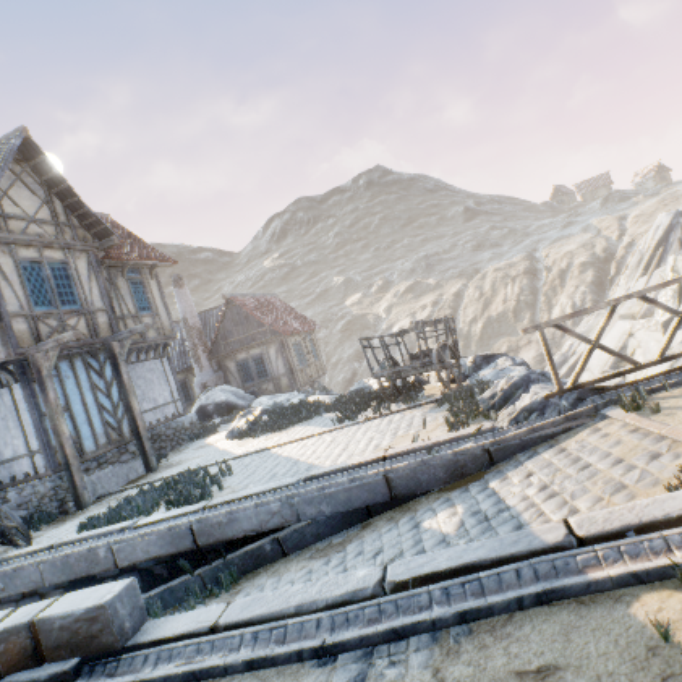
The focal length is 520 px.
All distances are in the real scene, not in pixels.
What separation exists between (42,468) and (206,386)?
594 inches

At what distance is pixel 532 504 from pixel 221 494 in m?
5.79

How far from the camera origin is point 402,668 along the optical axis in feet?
10.6

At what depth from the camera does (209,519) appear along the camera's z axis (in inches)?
311

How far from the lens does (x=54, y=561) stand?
8.53 m

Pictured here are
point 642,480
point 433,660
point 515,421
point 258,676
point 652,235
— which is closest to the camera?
point 433,660

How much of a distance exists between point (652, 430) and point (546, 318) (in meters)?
48.1

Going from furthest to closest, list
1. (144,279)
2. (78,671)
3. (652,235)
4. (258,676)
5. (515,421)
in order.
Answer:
(652,235) > (144,279) > (515,421) > (78,671) > (258,676)

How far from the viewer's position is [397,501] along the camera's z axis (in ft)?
24.0

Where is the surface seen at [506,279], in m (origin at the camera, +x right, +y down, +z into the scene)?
(19.46, -7.29, 60.84)

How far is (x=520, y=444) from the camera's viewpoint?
6.88 meters

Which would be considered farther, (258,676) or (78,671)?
(78,671)

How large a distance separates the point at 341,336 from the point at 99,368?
53.4m

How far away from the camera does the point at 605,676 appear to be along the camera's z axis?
8.72 feet

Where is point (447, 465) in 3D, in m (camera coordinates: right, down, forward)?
(1.45, 1.68, 7.10)

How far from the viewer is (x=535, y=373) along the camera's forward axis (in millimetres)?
8952

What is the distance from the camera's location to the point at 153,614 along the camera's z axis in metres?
8.05

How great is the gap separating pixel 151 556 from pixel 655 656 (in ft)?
24.0

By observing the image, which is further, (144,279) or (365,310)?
(365,310)

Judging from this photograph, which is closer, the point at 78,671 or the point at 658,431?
the point at 78,671

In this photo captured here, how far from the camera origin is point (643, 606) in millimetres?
3057

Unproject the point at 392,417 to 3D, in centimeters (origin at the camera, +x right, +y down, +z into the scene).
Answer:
(114, 165, 1139)

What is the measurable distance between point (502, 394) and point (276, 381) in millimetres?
20010
